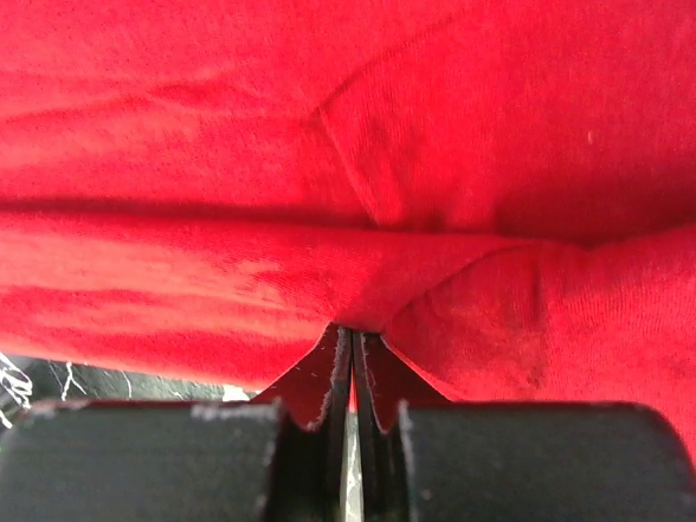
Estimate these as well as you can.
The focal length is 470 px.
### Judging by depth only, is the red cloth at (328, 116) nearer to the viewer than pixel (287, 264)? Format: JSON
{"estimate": true}

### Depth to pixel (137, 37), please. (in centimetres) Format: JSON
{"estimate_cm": 11.0}

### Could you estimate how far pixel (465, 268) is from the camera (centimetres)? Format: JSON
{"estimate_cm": 12.0}

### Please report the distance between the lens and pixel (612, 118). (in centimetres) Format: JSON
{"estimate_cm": 9.3}

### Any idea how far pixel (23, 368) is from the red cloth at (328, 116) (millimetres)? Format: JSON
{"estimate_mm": 249}

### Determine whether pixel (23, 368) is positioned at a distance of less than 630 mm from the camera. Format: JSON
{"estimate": true}

